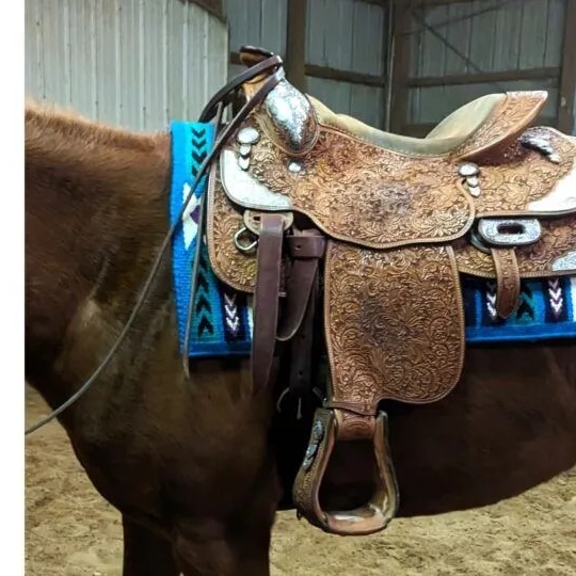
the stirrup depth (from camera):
1.50 metres
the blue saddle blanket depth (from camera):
1.56 metres
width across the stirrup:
0.17 metres
